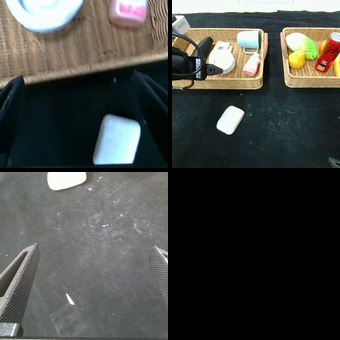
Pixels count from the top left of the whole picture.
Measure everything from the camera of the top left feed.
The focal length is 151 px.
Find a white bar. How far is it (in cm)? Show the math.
Position in the image: (116, 139)
Opposite edges: (97, 137), (137, 147)
Apparent span = sqrt((137 - 97)^2 + (147 - 137)^2) = 41 px
Actual span: about 6.3 cm
Distance from the camera = focal length * actual span / apparent span = 151 * 6.3 / 41 = 23.2 cm
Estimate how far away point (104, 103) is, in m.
0.250
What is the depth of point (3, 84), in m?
0.172
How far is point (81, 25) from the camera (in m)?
0.238
